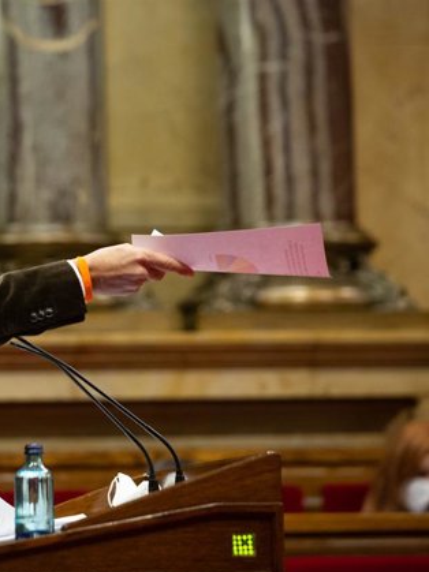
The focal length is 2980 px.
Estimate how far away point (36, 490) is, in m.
4.953
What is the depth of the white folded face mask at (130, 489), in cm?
541.4
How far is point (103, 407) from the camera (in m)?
5.199
